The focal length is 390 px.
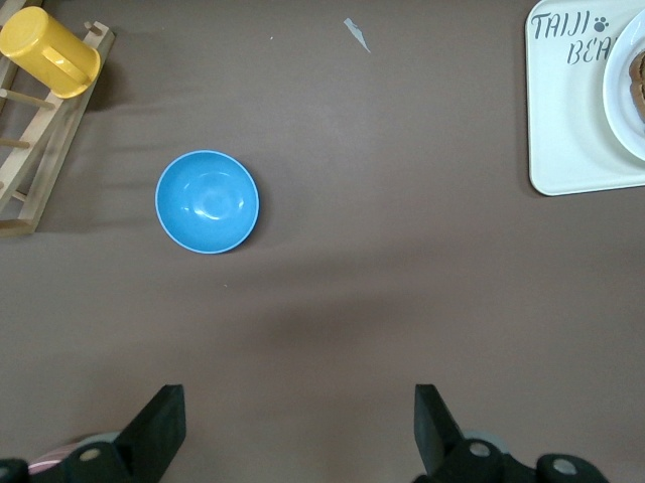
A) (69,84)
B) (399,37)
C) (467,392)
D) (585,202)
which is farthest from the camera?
(467,392)

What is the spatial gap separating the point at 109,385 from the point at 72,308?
0.13 metres

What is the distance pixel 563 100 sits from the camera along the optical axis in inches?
21.46

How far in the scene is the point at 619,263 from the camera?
0.58 m

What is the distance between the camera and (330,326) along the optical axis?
591 mm

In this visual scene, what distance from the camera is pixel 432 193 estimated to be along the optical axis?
1.849 ft

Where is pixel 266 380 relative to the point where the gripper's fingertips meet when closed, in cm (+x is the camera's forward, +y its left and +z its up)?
(43.9, 8.1, -14.7)

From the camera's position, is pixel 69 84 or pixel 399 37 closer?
pixel 69 84

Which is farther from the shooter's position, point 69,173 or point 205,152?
point 69,173

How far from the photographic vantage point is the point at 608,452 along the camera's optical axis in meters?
0.63

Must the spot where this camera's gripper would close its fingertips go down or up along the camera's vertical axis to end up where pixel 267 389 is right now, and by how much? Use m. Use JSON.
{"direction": "down", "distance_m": 0.162}

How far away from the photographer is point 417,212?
1.861 ft

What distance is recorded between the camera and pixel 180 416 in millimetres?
150

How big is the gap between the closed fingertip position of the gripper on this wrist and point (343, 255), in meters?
0.41

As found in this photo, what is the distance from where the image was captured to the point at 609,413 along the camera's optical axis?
0.62 metres

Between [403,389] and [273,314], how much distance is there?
23.6 centimetres

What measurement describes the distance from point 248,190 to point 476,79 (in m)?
0.35

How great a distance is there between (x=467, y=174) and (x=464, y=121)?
0.07 m

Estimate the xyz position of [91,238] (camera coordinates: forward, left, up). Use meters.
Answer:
(0.565, 0.342, 0.010)

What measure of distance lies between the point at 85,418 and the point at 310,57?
0.64m

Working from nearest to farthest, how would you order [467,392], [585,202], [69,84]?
1. [69,84]
2. [585,202]
3. [467,392]

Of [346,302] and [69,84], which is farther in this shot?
[346,302]

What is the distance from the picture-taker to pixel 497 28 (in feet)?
1.74

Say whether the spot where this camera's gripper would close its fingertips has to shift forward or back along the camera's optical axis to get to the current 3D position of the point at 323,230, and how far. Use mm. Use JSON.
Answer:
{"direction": "forward", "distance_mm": 405}

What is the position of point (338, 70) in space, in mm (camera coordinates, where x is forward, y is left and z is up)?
(535, -17, 241)

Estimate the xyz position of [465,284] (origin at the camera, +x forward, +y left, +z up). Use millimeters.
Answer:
(585, -209, -58)

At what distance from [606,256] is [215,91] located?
2.036 ft
